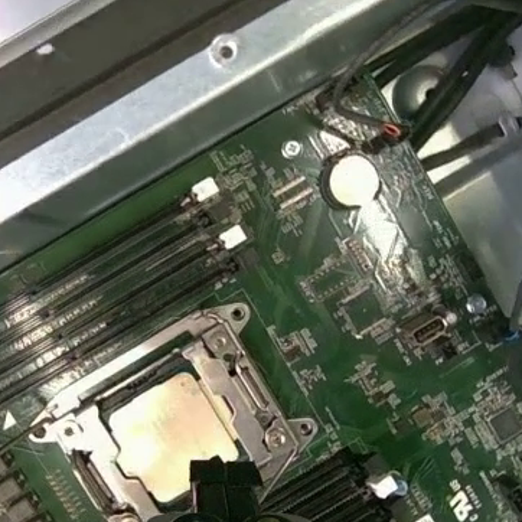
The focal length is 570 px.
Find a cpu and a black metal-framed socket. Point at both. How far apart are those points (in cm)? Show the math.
Cpu: at (166, 427), depth ≈ 23.0 cm
Black metal-framed socket: at (234, 348), depth ≈ 23.2 cm
Gap in the image plane ≈ 4.2 cm
Depth gap = 23.2 - 23.0 = 0.2 cm
Total distance = √(gap in the image plane² + depth gap²) = √(4.2² + 0.2²) = 4.2 cm
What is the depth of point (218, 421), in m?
0.23
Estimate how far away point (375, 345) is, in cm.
24.0
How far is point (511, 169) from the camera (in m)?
0.25
